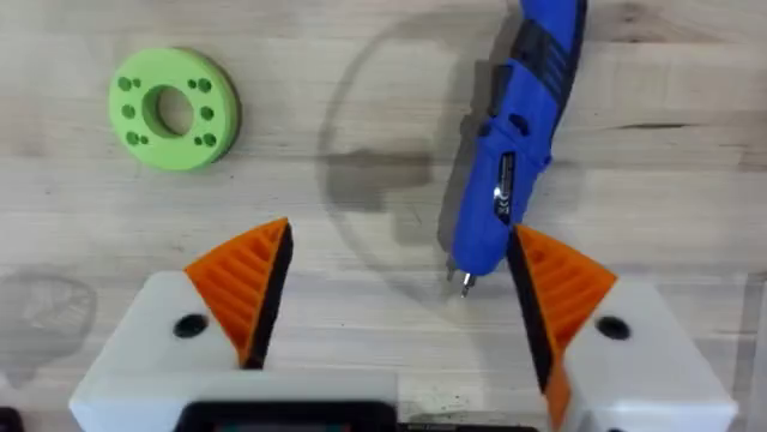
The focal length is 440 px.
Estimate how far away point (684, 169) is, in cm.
33.5
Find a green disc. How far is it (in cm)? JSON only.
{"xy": [161, 67], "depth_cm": 30.6}
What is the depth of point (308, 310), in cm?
38.0
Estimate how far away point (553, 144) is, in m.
0.333
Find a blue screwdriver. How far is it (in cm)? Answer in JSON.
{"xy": [533, 78], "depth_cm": 28.4}
